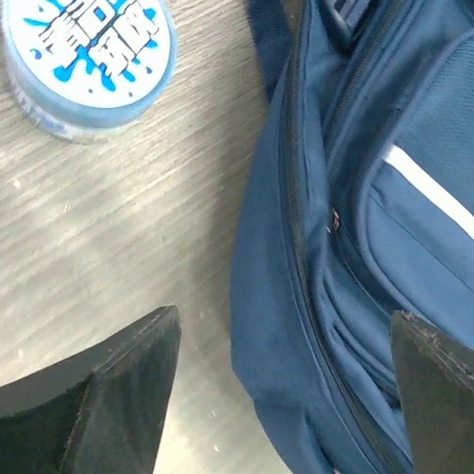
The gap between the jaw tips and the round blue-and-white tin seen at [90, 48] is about 129 millimeters.
